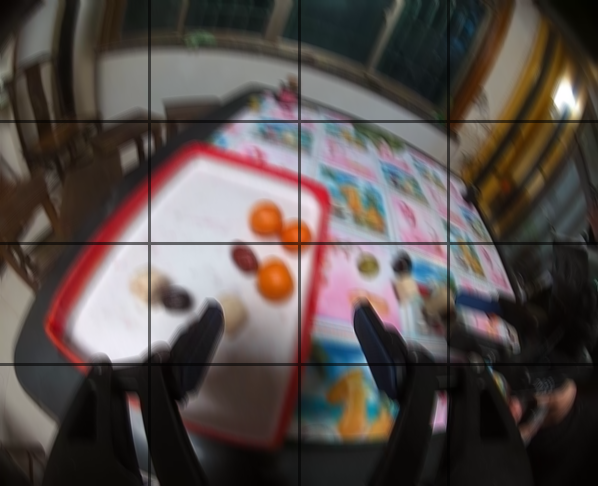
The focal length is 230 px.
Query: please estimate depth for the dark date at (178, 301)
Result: 16.6 cm
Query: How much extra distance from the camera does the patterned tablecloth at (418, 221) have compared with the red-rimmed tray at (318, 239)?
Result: 12.8 cm
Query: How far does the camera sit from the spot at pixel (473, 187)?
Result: 56.5 cm
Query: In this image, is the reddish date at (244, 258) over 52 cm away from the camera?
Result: no
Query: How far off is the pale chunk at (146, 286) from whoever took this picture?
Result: 15.1 cm
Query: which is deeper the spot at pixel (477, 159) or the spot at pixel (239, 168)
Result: the spot at pixel (477, 159)
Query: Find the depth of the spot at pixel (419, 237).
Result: 35.6 cm
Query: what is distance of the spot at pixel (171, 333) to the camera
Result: 16.1 cm
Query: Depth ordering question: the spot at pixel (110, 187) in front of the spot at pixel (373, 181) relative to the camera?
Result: no
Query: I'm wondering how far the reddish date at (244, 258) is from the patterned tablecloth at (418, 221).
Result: 34.7 cm
